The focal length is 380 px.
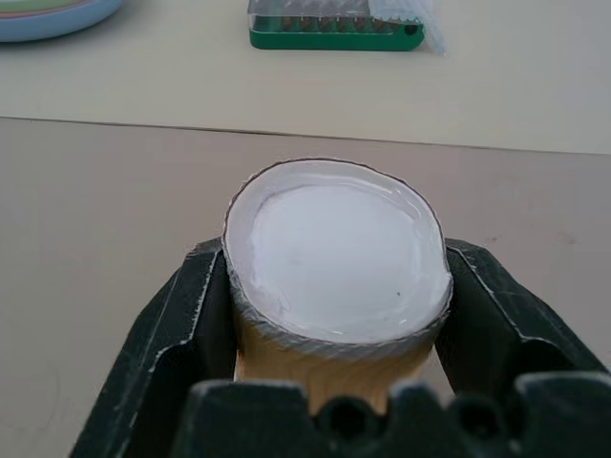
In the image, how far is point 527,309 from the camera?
63mm

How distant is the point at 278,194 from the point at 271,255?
20mm

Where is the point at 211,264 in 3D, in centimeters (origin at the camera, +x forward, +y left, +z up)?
(7.9, 1.9, -0.8)

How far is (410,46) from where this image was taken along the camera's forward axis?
1.046 feet

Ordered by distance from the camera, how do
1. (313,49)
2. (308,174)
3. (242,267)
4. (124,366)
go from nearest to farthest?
(124,366) → (242,267) → (308,174) → (313,49)

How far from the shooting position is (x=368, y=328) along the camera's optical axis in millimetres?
69

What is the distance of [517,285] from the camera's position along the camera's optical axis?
0.069 metres

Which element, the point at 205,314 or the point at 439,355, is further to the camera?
the point at 439,355

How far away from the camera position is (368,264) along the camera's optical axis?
0.080m

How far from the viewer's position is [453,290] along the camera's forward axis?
7.9cm

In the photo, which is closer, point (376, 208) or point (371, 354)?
point (371, 354)

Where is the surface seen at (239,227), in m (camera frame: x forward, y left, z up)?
(0.086, 0.014, 0.000)

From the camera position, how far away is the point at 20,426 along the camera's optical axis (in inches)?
4.77

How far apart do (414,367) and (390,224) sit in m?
0.032

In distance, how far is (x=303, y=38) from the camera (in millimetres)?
305

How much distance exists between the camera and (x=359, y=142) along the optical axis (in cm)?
22.9

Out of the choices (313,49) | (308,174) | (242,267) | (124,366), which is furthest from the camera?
(313,49)

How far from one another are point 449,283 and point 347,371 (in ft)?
0.088

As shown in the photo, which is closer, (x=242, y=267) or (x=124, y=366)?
(x=124, y=366)

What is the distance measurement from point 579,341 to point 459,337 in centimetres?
2.1

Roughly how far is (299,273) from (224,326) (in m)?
0.018

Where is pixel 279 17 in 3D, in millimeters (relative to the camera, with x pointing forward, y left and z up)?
(314, 19, 176)

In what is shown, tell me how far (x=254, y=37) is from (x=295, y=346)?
0.299 m
